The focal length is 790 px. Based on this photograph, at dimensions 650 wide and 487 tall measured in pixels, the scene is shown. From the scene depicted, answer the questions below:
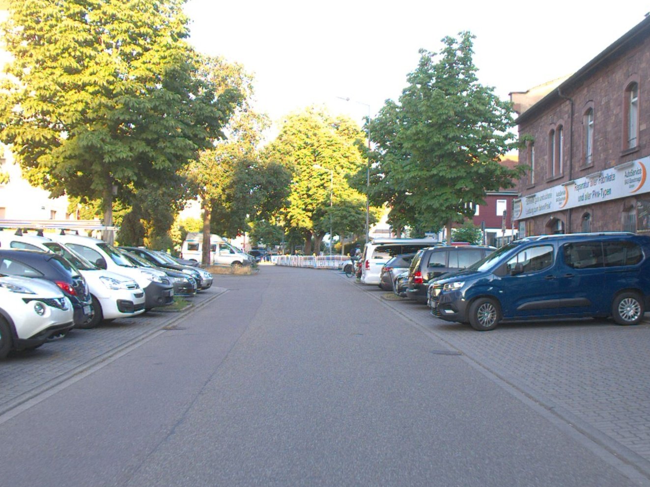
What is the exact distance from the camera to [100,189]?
20070 millimetres

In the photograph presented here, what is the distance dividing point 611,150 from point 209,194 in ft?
88.2

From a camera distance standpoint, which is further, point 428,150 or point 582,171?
point 582,171

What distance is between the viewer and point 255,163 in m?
49.8

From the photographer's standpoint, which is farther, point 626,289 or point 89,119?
point 89,119

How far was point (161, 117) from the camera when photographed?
74.0 ft

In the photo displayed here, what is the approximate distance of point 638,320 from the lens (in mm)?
15793

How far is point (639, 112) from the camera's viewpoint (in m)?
25.4

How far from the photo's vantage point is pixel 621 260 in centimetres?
1594

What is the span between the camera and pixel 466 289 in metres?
15.7

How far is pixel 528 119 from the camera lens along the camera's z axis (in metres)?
38.5

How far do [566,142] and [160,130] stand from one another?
61.3 ft

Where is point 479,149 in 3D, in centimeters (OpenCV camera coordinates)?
(500, -288, 2549)

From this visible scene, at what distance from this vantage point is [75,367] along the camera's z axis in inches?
434

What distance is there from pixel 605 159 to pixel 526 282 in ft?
44.7

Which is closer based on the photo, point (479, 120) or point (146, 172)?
point (146, 172)

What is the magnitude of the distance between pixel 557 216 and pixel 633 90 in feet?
29.9

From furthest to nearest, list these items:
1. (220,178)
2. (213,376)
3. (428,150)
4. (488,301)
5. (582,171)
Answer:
(220,178) → (582,171) → (428,150) → (488,301) → (213,376)

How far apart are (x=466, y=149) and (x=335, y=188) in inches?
1785

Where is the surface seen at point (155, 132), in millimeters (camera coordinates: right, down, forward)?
(-4267, -2660, 20168)

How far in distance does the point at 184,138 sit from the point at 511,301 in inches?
421

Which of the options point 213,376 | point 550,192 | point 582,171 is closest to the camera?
point 213,376

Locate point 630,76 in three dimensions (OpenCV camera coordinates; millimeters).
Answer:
(9867, -5140, 25340)
